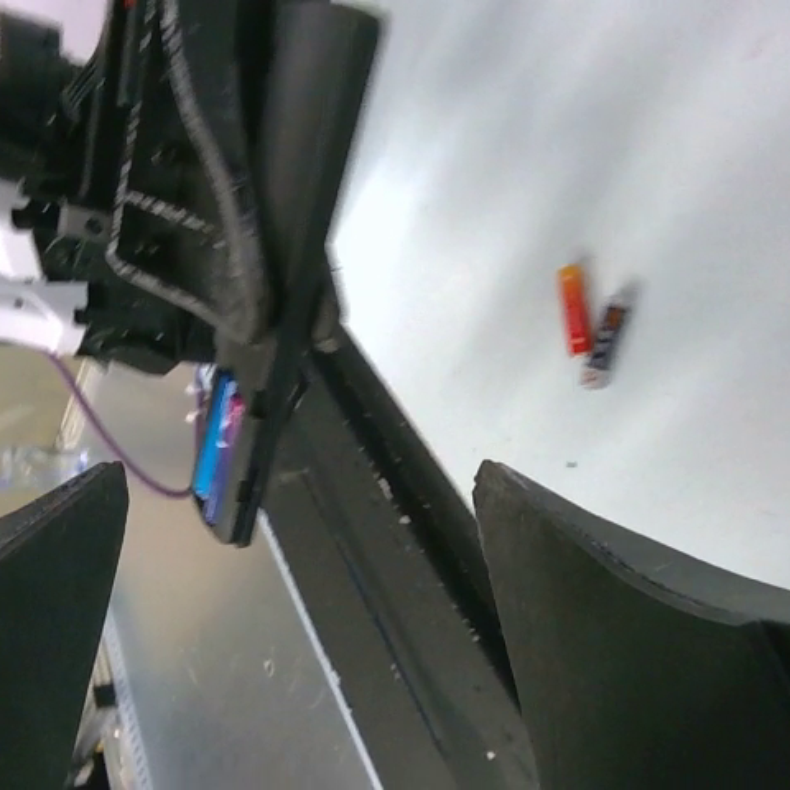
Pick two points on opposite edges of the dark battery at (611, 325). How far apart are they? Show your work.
Actual span ≈ 4.7 cm
Opposite edges: (592, 387), (624, 286)
Span in the image = √((624 - 592)² + (387 - 286)²) = 106 px
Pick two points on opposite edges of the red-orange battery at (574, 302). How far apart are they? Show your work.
Actual span ≈ 4.2 cm
Opposite edges: (569, 266), (582, 354)
Span in the image = √((582 - 569)² + (354 - 266)²) = 89 px
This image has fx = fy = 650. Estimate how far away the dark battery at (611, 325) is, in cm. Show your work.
Distance from the camera = focal length × actual span / span in the image = 650 × 4.7 / 106 = 28.8 cm
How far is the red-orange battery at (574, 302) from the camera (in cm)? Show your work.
Distance from the camera = focal length × actual span / span in the image = 650 × 4.2 / 89 = 30.7 cm
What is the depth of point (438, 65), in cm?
39.1
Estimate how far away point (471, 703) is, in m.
0.336
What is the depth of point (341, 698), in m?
0.420
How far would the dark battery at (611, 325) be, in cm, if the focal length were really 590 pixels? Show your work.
Distance from the camera = focal length × actual span / span in the image = 590 × 4.7 / 106 = 26.2 cm
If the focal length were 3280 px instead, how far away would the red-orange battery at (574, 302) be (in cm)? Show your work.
Distance from the camera = focal length × actual span / span in the image = 3280 × 4.2 / 89 = 154.8 cm
